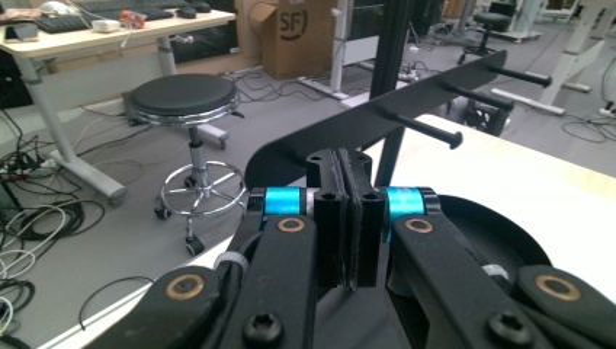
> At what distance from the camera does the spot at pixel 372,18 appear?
Looks like 215.3 cm.
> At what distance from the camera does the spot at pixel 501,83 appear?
Looks like 274.6 cm.
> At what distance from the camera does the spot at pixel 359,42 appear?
Looks like 213.1 cm.
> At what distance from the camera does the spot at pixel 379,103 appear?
Looks like 17.8 cm.
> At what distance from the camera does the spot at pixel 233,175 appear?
Looks like 140.7 cm.
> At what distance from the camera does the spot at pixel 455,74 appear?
Looks like 20.7 cm.
